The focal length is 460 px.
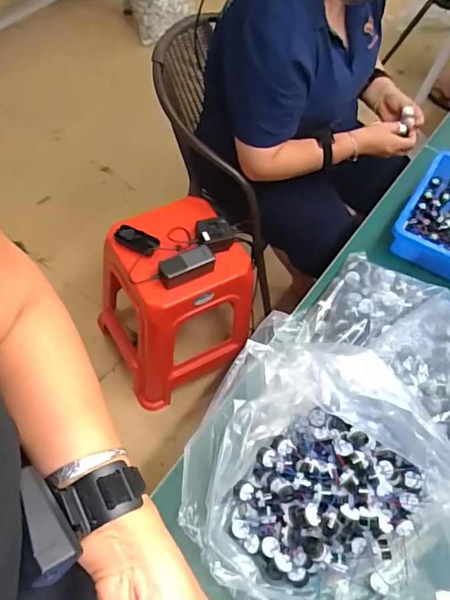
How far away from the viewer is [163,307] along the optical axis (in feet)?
3.465

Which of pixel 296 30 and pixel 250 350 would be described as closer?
pixel 250 350

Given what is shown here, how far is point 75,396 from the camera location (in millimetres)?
324

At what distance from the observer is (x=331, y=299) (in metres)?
0.732

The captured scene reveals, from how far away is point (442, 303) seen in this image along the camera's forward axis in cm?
69.7

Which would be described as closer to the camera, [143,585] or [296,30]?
[143,585]

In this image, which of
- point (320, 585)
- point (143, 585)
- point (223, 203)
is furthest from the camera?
point (223, 203)

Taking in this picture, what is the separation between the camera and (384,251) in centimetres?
88.5

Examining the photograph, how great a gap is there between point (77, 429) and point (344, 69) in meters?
1.039

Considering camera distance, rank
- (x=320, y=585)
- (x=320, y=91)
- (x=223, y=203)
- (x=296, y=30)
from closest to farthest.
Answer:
(x=320, y=585)
(x=296, y=30)
(x=320, y=91)
(x=223, y=203)

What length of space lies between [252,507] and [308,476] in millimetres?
82

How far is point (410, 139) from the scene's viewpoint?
1.107 metres

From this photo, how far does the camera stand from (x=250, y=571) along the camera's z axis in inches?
20.62

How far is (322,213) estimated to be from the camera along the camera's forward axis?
4.014 ft

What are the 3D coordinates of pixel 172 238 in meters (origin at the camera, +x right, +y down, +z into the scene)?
(-0.138, -0.148, 1.145)

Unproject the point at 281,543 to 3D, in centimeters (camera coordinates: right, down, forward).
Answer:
(6.2, 28.2, 52.6)

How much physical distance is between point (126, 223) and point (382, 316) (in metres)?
0.684

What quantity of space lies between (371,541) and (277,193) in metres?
0.843

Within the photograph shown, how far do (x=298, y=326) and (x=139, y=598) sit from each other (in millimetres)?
498

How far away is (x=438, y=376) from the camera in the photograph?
62.7 centimetres

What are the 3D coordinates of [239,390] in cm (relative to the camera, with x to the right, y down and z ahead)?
(1.6, 12.2, 61.6)

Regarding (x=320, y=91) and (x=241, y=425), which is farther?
(x=320, y=91)

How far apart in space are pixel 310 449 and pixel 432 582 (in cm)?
19.9
